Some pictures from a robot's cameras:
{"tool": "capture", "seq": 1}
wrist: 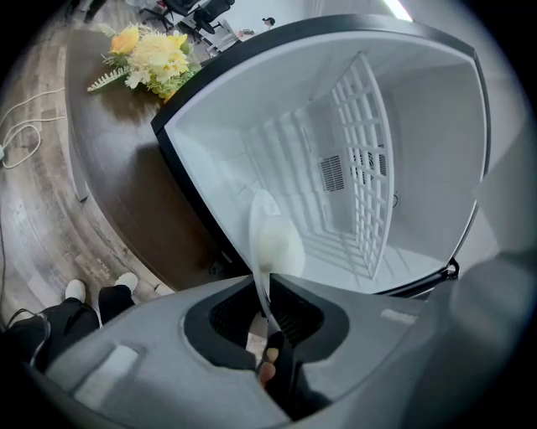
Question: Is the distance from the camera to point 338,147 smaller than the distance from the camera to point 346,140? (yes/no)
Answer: No

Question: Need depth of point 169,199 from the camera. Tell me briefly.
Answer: Point 169,199 sits 148 millimeters from the camera.

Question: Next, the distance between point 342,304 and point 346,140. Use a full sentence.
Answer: The direct distance between point 342,304 and point 346,140 works out to 257 millimeters.

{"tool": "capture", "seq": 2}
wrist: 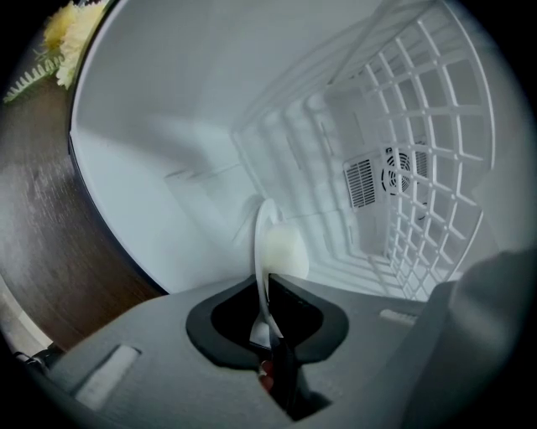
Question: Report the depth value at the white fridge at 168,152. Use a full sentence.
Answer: The distance from the camera to the white fridge at 168,152 is 70 millimeters.

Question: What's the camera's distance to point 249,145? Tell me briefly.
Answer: From the lens, point 249,145 is about 196 millimeters away.

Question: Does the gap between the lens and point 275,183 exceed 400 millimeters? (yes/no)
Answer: No

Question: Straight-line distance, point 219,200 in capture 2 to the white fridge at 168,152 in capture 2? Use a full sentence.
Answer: Measured in 3D, the distance from point 219,200 in capture 2 to the white fridge at 168,152 in capture 2 is 57 millimeters.

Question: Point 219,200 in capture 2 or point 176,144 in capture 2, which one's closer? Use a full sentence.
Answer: The nearer to the camera, of point 176,144 in capture 2 and point 219,200 in capture 2, is point 176,144 in capture 2.

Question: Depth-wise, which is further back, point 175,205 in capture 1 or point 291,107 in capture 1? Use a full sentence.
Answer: Of point 175,205 in capture 1 and point 291,107 in capture 1, the one farther from the camera is point 291,107 in capture 1.

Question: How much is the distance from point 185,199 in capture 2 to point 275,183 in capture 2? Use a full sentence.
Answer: The real-world distance between point 185,199 in capture 2 and point 275,183 in capture 2 is approximately 168 millimeters.

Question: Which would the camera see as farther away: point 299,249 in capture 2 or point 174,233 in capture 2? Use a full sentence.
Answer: Out of point 299,249 in capture 2 and point 174,233 in capture 2, the one further from the camera is point 299,249 in capture 2.

